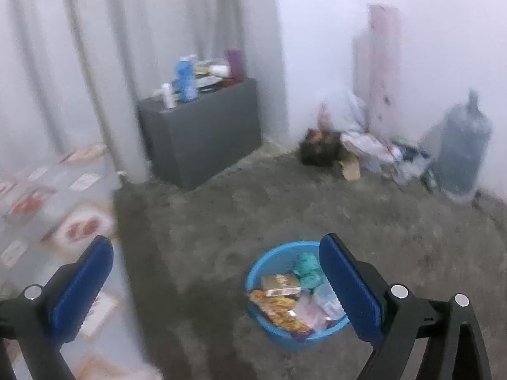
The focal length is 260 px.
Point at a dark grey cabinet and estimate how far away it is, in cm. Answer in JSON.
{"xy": [206, 140], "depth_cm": 117.3}
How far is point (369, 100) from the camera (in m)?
1.19
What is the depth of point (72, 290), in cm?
6.7
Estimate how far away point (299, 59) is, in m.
1.18
